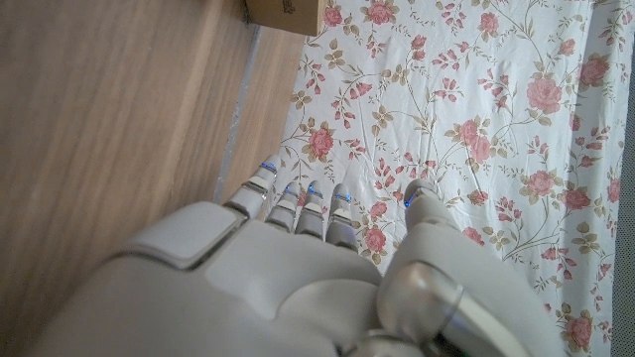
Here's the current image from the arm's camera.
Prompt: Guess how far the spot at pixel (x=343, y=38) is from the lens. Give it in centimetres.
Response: roughly 53.8cm

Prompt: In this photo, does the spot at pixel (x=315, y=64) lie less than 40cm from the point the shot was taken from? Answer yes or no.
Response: no

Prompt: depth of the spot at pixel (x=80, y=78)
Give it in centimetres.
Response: roughly 8.3cm

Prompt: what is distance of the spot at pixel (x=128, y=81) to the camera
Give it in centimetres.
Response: roughly 10.1cm

